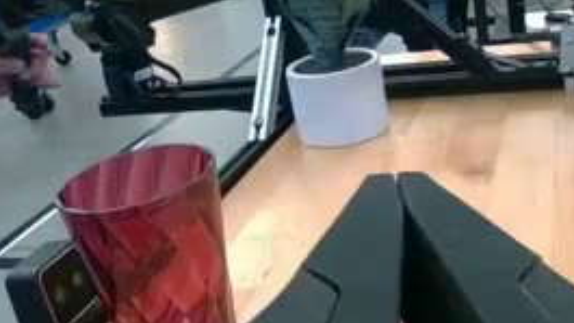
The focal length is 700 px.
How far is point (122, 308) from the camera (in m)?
0.380
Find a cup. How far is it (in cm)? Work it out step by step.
Pixel: (176, 291)
Opposite edges: (85, 260), (224, 245)
Span in pixels = sqrt((224 - 85)**2 + (260 - 245)**2) = 140 px
True span ~ 7.5 cm
Distance = focal length * true span / span in pixels = 700 * 7.5 / 140 = 37.5 cm
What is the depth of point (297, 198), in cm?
59.5
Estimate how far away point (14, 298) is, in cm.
43.3
